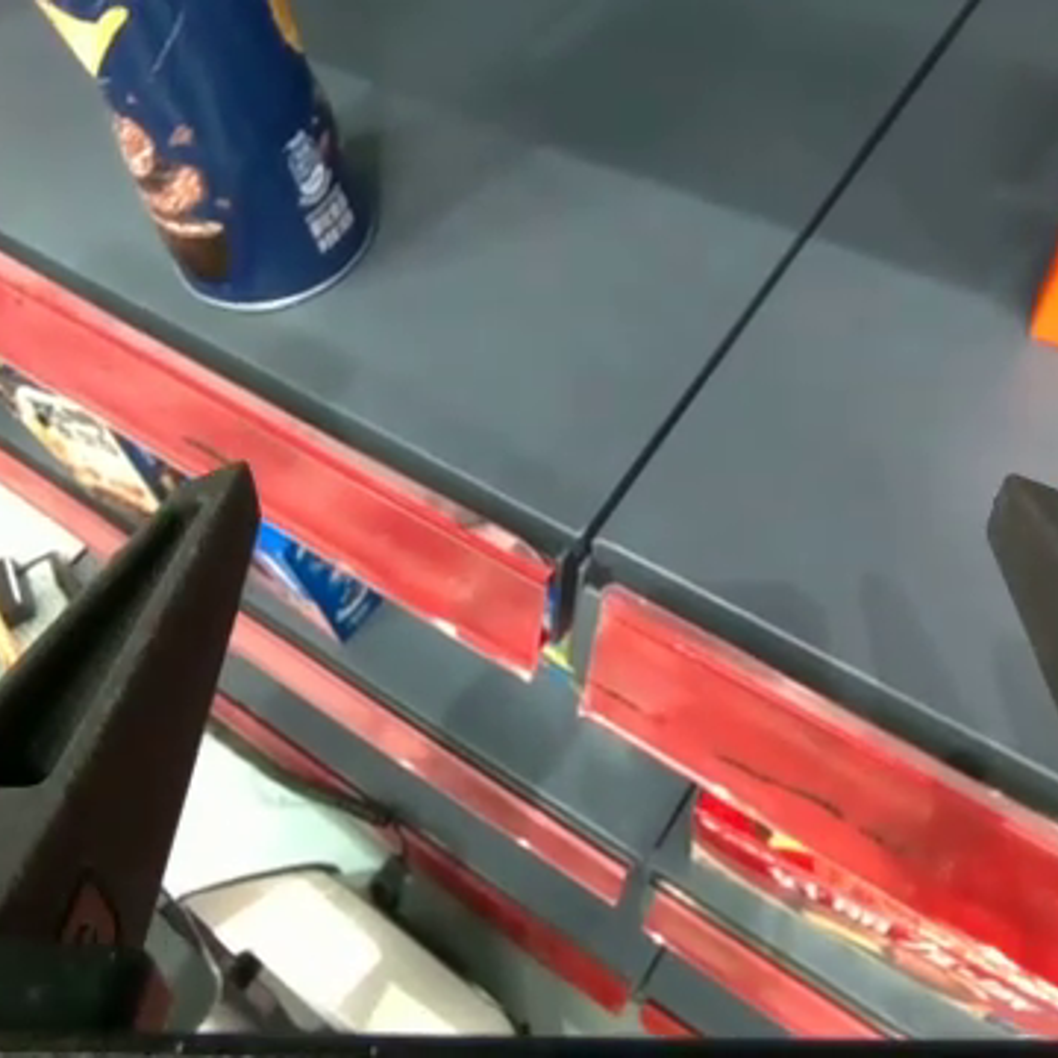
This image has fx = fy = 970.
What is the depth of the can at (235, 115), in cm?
26.5
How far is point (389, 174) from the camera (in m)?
0.330
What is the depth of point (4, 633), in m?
1.346
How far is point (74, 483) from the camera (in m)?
0.804
